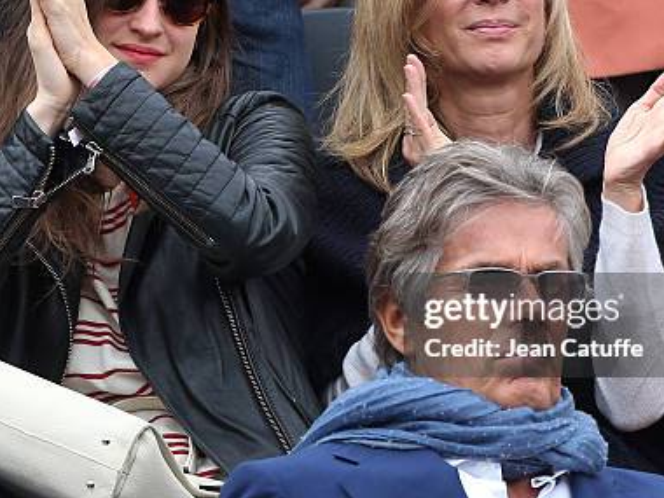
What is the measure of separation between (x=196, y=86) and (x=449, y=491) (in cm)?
229

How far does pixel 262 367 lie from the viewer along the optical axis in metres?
7.27

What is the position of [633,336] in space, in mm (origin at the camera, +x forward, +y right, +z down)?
(7379, 481, 139)

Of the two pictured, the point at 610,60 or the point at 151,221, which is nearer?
the point at 151,221

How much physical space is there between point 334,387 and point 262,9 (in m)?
1.70

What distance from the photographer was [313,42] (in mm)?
10019

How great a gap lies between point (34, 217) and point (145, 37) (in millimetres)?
610

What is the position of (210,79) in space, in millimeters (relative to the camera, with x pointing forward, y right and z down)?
(8043, -211, -295)

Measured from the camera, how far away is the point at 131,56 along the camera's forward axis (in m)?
7.74

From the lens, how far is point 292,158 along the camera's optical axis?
7702mm

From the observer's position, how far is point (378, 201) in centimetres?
787

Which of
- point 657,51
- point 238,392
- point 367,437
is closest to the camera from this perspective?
point 367,437

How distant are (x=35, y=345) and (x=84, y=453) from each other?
2.89 feet

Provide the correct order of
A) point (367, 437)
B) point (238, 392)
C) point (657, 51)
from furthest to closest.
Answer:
point (657, 51) → point (238, 392) → point (367, 437)

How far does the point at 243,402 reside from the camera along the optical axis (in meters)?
7.18

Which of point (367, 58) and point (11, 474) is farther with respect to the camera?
point (367, 58)

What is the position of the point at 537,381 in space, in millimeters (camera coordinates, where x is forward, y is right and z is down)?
(5976, 265, 172)

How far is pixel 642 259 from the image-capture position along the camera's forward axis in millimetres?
7245

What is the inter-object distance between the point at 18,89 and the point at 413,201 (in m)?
1.66

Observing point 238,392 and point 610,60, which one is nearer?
point 238,392

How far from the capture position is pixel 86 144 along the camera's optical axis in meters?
7.28

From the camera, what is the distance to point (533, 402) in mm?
5969

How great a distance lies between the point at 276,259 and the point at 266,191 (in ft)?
0.48
